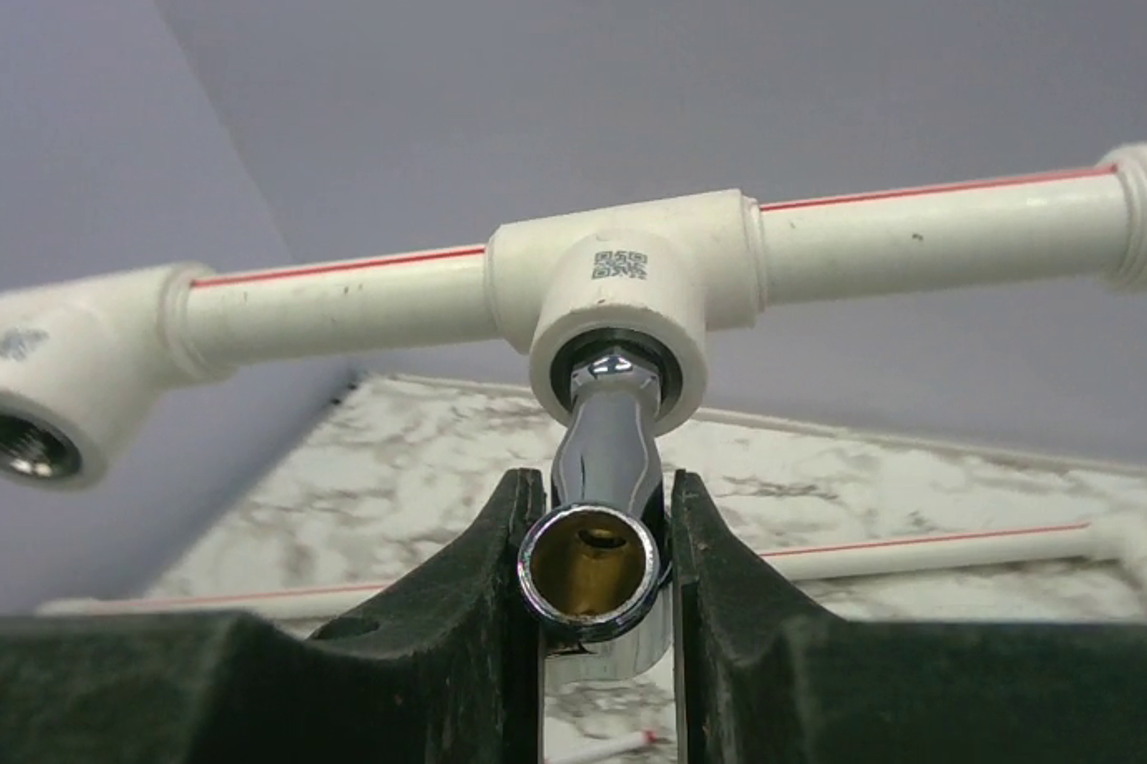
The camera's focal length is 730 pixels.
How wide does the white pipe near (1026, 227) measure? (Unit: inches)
Around 0.9 inches
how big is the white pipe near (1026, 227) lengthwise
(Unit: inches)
Around 3.1 inches
